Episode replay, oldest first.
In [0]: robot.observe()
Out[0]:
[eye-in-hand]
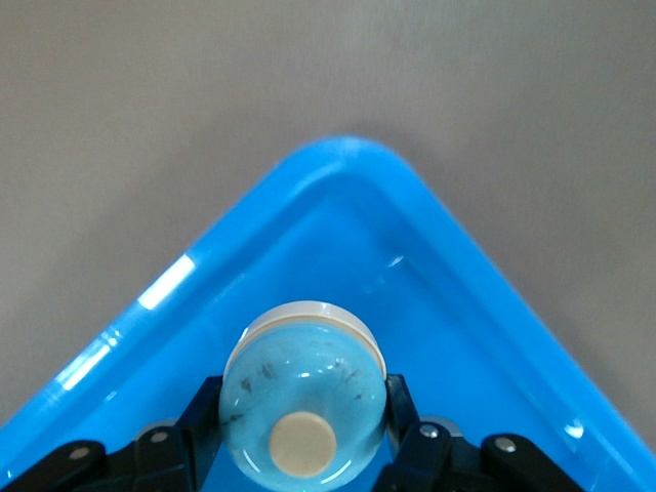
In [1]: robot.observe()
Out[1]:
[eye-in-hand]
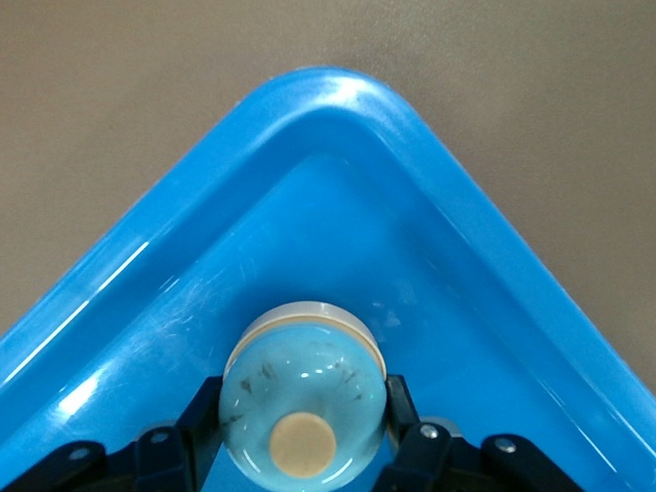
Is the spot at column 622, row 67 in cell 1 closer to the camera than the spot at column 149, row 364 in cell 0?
yes

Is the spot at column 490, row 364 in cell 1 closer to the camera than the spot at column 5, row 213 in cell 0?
yes

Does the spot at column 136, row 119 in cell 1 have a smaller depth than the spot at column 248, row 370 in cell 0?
no

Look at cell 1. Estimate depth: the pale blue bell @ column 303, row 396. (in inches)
4.7

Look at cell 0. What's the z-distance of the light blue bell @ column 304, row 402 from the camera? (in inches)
4.7

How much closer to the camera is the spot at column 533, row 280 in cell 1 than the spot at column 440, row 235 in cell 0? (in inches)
1.2

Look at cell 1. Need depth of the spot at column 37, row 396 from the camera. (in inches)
6.0

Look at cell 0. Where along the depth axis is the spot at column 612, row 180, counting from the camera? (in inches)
7.5

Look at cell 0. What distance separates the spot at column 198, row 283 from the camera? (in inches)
6.5

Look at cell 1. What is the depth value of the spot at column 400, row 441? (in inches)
4.6

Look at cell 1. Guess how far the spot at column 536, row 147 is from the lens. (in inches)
6.2

